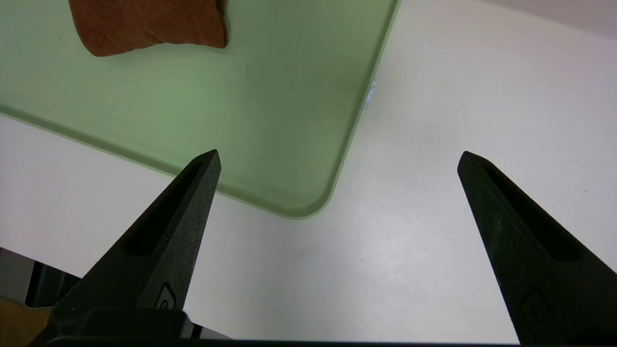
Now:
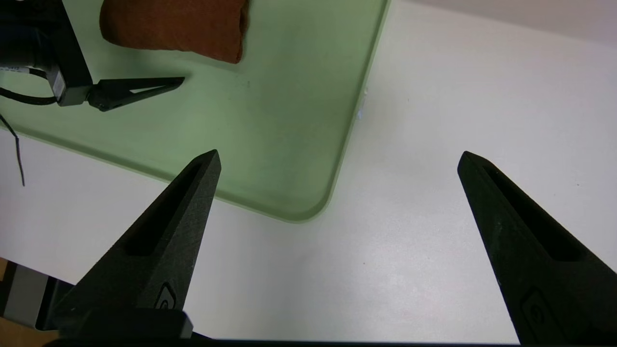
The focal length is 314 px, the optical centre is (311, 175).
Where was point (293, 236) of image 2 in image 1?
[291, 231]
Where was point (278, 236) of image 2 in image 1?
[276, 231]
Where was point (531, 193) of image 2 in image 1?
[536, 196]
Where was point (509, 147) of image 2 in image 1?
[519, 148]
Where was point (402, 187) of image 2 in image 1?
[406, 186]
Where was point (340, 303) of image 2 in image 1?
[337, 299]
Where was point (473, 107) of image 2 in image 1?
[485, 105]
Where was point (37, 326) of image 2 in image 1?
[27, 304]
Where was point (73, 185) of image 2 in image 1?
[59, 171]
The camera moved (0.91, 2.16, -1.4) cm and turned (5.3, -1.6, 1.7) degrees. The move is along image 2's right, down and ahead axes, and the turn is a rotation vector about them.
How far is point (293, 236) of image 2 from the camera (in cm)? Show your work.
Match in image 1: (291, 231)
Lens distortion: small
Corrected for the turn = (291, 231) rotated by (-5.3, 1.6, -1.7) degrees = (302, 262)
Parallax in y = 262 − 236 = 26 px
Pixels from centre = 262 − 175 = 87 px
Depth = (focal length × move down − pixels from centre × move ahead) ÷ parallax = (314 × 2.16 − 87 × (-1.4)) ÷ 26 = (678.24 − (-121.8)) ÷ 26 = 800.04 ÷ 26 = 30.8 cm
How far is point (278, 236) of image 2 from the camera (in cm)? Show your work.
Match in image 1: (276, 231)
Lens distortion: small
Corrected for the turn = (276, 231) rotated by (-5.3, 1.6, -1.7) degrees = (286, 262)
Parallax in y = 262 − 236 = 26 px
Pixels from centre = 262 − 175 = 87 px
Depth = (focal length × move down − pixels from centre × move ahead) ÷ parallax = (314 × 2.16 − 87 × (-1.4)) ÷ 26 = (678.24 − (-121.8)) ÷ 26 = 800.04 ÷ 26 = 30.8 cm
